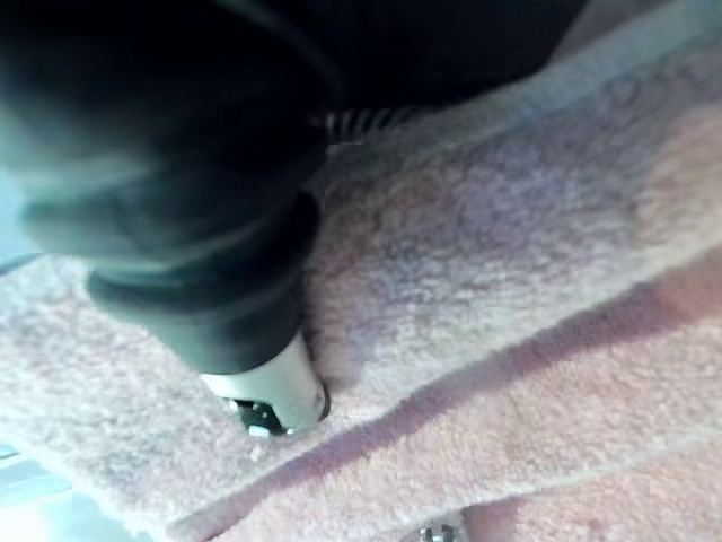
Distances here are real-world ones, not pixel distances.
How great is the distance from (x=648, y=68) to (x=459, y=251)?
0.206 feet

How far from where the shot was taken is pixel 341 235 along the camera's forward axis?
0.10 m

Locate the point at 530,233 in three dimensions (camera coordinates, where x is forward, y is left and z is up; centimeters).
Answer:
(9.6, -5.1, 1.5)

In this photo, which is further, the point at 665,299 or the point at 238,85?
the point at 665,299

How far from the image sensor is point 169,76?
0.134 ft

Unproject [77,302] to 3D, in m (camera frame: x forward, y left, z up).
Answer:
(0.090, 0.074, -0.004)

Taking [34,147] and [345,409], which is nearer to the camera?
[34,147]

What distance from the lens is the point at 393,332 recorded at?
0.10 meters

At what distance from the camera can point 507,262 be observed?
0.10 metres

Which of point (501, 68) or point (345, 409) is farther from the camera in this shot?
point (345, 409)

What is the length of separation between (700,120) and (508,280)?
2.46 inches

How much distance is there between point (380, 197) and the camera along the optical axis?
92 mm

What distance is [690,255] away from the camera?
0.10m

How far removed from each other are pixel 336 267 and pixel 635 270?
9.2cm

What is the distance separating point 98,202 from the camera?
4.7 cm

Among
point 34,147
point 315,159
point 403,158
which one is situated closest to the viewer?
point 34,147

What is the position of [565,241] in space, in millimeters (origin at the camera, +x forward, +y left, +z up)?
(98, -62, 13)

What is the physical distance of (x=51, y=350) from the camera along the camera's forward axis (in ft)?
0.30

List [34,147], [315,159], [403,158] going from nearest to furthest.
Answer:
1. [34,147]
2. [315,159]
3. [403,158]

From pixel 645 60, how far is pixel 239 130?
99 millimetres

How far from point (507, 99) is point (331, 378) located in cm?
9.1

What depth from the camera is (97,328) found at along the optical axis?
0.09 m

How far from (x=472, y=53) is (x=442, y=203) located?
0.04 meters
